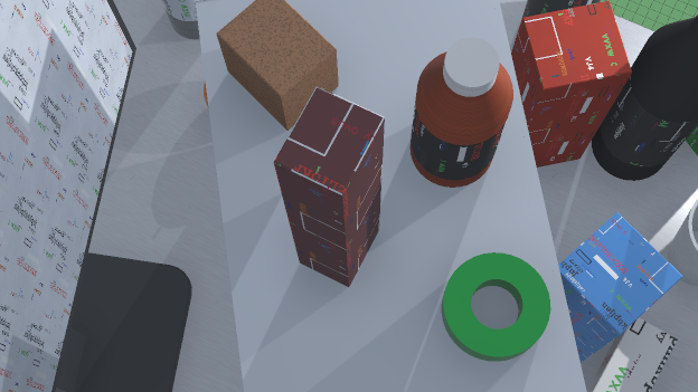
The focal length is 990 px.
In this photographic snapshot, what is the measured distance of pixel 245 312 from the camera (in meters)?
0.639

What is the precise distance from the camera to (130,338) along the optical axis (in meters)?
0.931

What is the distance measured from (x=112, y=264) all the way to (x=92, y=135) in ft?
0.537

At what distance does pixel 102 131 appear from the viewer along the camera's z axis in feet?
2.844

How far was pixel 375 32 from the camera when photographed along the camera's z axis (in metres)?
0.700

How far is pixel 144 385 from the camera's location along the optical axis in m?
0.917

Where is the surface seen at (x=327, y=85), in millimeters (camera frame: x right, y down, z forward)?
(-15, -75, 669)

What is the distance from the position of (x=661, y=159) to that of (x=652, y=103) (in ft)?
0.386

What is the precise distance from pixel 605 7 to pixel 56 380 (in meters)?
0.556

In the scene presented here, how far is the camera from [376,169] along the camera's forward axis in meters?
0.520

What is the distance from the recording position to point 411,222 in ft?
2.152

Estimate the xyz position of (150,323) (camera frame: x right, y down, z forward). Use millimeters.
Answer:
(-190, 122, 936)

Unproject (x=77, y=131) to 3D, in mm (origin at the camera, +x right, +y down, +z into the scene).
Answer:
(-222, -53, 804)

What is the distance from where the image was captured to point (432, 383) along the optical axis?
2.043ft

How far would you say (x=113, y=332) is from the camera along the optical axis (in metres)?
0.934
